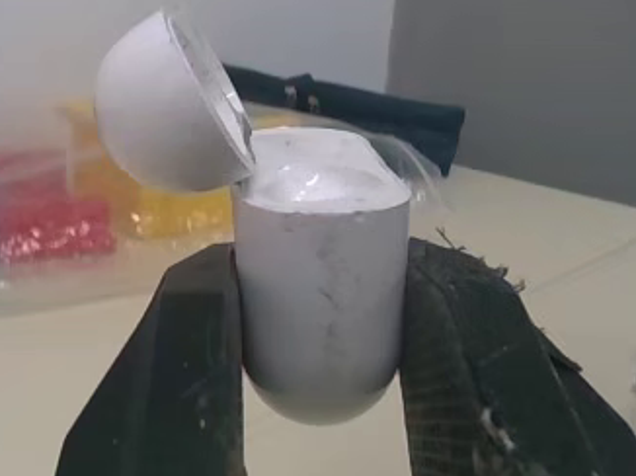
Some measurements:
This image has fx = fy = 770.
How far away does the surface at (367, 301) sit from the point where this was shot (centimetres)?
8.3
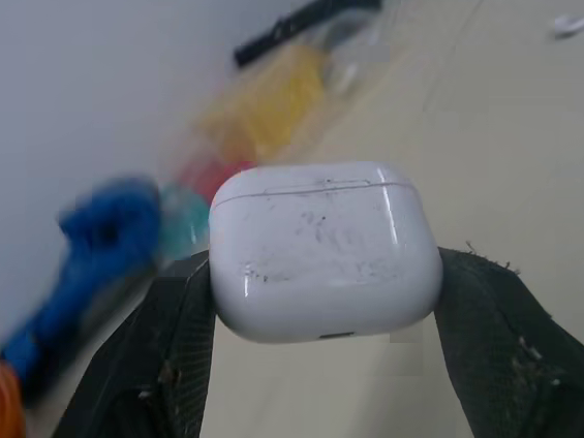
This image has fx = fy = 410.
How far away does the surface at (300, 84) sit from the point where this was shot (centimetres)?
51.2
